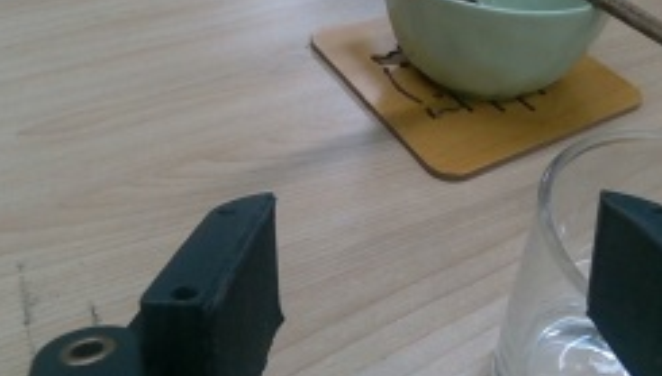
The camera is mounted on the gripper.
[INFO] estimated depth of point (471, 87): 283 mm
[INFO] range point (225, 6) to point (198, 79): 79 mm
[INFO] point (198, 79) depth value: 315 mm
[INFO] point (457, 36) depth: 255 mm
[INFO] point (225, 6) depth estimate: 371 mm
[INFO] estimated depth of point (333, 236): 239 mm
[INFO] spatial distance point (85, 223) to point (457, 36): 174 mm
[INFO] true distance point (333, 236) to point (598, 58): 211 mm
